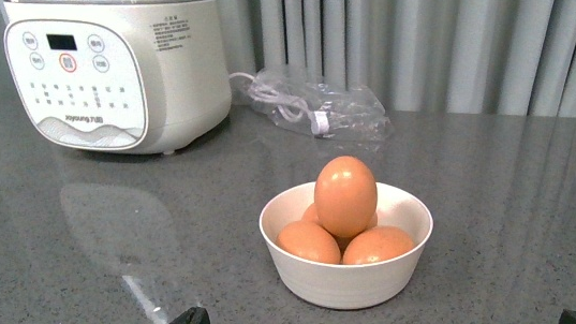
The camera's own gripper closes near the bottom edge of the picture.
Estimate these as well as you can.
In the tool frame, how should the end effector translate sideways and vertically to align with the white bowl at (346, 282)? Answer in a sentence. The alignment correction needed for the white bowl at (346, 282) in the gripper's frame is 0.5 cm to the left and 9.0 cm down.
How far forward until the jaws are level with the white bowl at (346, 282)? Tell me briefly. About 13.2 cm, forward only.
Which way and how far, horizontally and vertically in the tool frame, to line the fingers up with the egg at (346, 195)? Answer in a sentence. Aligning the claw with the egg at (346, 195) in the end effector's frame takes 0.5 cm to the left and 5.3 cm down.
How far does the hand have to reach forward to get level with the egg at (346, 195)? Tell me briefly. Approx. 17.5 cm.
